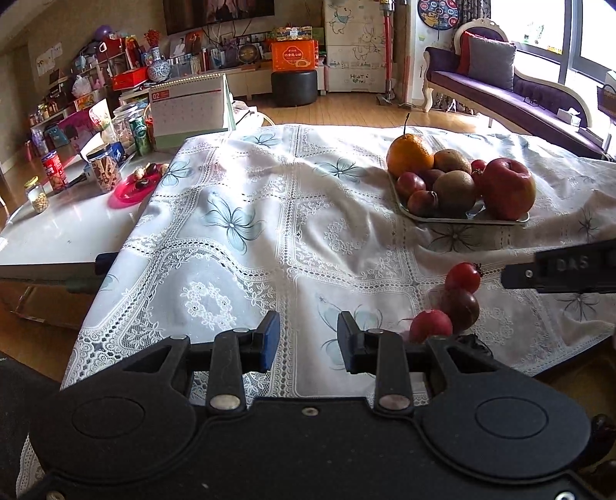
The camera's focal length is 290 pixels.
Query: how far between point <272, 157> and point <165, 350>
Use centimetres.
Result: about 37.1 cm
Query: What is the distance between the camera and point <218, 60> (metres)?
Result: about 2.481 m
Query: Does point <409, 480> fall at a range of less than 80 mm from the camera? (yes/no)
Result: yes
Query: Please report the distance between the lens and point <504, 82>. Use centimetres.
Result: about 145.0 cm
